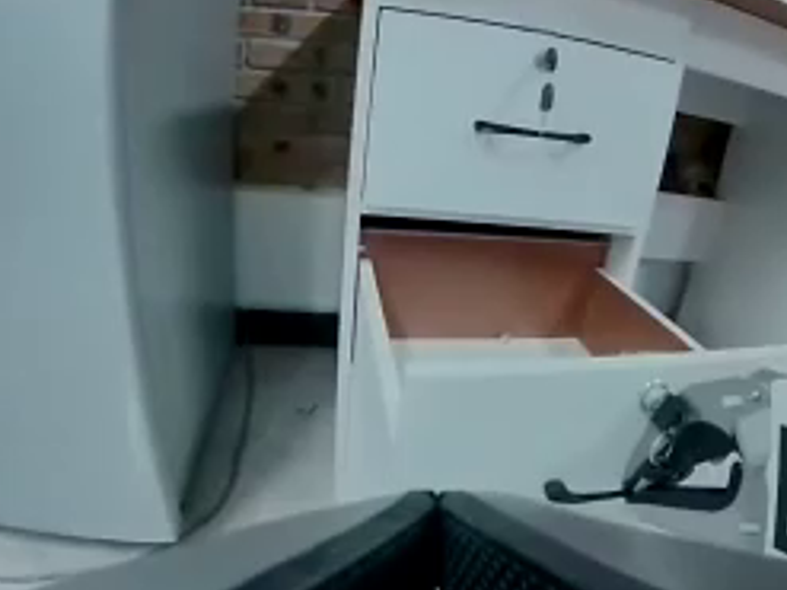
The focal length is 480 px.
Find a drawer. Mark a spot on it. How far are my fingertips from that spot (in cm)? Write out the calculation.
Where the fingertips would meet: at (469, 480), depth ~ 11.0 cm
Drawer: at (492, 122), depth ~ 43.1 cm
Forward = object depth - fingertip depth = 43.1 - 11.0 = 32.1 cm
Right of the fingertips ~ 4.3 cm
Down from the fingertips ~ -17.8 cm
Distance = sqrt(forward**2 + right**2 + down**2) = sqrt(32.1**2 + 4.3**2 + (-17.8)**2) = 37.0 cm
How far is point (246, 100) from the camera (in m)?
0.887
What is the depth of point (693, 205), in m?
1.002
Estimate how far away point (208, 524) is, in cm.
58.3
